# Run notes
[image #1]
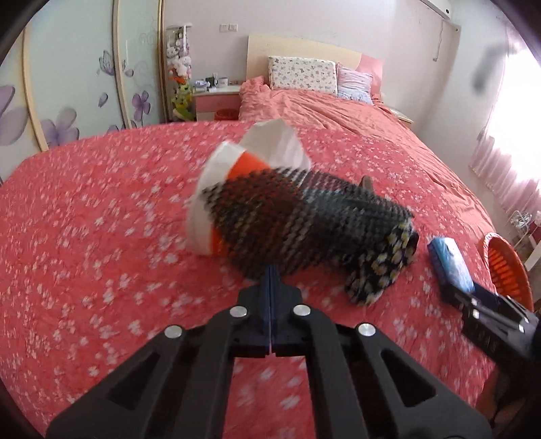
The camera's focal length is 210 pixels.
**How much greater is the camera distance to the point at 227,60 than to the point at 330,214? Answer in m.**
1.405 metres.

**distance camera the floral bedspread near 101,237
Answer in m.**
0.162 metres.

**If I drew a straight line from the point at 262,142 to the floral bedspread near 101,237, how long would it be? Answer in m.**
0.195 metres.

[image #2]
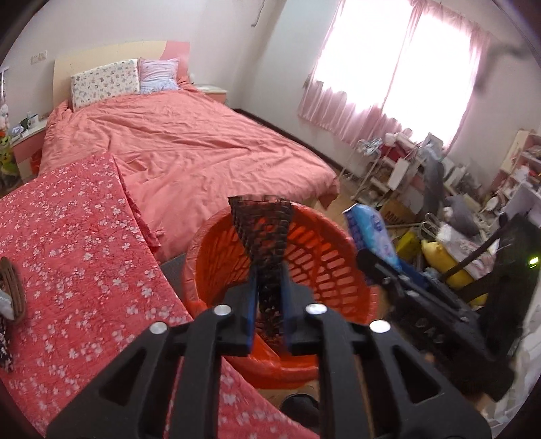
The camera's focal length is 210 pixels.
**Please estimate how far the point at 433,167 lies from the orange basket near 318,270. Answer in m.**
1.023 metres.

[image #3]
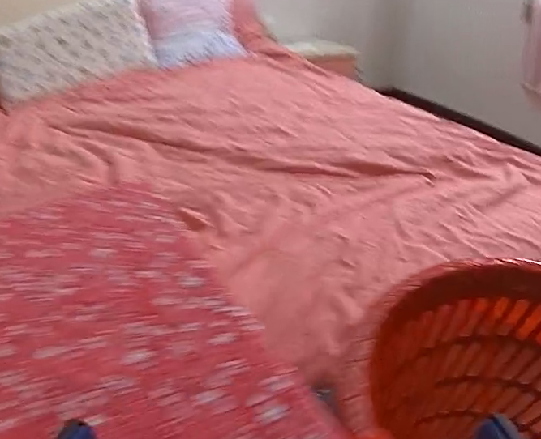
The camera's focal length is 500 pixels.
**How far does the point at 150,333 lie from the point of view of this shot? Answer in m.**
0.300 metres.

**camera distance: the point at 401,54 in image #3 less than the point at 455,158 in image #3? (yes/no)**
No.

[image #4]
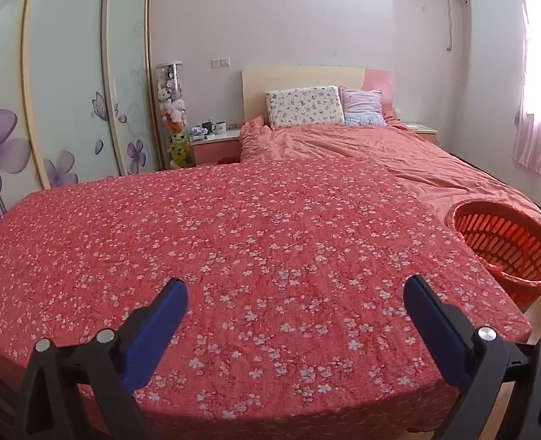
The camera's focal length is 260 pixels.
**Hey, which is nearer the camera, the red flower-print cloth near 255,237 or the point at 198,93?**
The red flower-print cloth near 255,237.

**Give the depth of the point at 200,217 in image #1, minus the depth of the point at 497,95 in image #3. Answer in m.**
-2.374 metres.

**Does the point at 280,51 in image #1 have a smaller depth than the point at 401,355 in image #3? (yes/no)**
No.

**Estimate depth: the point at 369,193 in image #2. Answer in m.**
1.858 metres.

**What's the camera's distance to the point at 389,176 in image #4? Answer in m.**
0.535 metres.

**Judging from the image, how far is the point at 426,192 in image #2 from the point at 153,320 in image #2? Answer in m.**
1.418 metres.

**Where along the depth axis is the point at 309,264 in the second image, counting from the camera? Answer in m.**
0.398 metres.

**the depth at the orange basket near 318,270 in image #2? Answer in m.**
0.385 metres.

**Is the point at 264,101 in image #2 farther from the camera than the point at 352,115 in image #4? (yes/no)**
Yes.

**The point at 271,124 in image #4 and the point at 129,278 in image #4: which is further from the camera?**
The point at 271,124 in image #4.

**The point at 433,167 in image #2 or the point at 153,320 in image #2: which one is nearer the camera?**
The point at 153,320 in image #2.

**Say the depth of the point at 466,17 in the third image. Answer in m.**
2.523 metres.

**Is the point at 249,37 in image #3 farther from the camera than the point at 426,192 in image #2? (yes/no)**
Yes.

